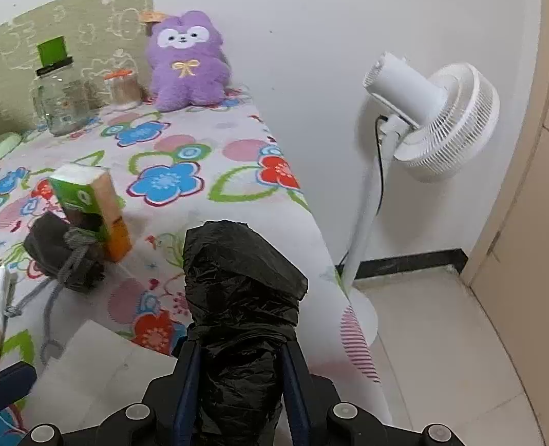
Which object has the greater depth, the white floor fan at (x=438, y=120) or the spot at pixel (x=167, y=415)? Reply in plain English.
Of the white floor fan at (x=438, y=120) and the spot at pixel (x=167, y=415), the more remote from the camera is the white floor fan at (x=438, y=120).

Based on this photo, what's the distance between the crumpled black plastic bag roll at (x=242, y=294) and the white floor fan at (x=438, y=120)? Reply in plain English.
The direct distance between the crumpled black plastic bag roll at (x=242, y=294) and the white floor fan at (x=438, y=120) works out to 572 millimeters.

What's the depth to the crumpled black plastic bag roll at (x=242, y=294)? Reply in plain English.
The crumpled black plastic bag roll at (x=242, y=294) appears at a camera distance of 116 millimeters.

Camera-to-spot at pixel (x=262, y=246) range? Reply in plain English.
The spot at pixel (x=262, y=246) is at a depth of 130 millimeters.

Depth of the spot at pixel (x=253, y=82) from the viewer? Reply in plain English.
The z-distance from the camera to the spot at pixel (x=253, y=82) is 640 millimeters.

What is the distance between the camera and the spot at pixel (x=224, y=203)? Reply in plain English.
The z-distance from the camera to the spot at pixel (x=224, y=203) is 272 millimeters.

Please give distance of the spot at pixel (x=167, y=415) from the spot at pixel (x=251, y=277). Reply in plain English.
The spot at pixel (x=251, y=277) lies at a distance from the spot at pixel (x=167, y=415) of about 60 millimeters.

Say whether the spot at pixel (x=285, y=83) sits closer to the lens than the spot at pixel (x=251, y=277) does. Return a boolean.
false

